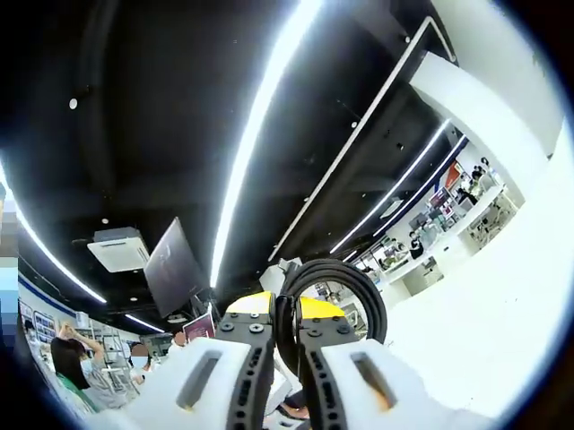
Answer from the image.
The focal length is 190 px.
Q: What's farther from the viewpoint: the point at [169, 102] or the point at [405, 275]? Reply in plain English.
A: Probably the point at [405, 275].
Q: What's farther from the viewpoint: the point at [303, 59] or the point at [324, 180]? Reply in plain English.
A: Probably the point at [324, 180].
Q: What's farther from the viewpoint: the point at [170, 184] or the point at [324, 72]? Reply in plain English.
A: Probably the point at [170, 184].
Q: How far from the camera would you say the point at [396, 133] is? Give it in metres. Reply in plain English.
A: It's 2.76 metres away.
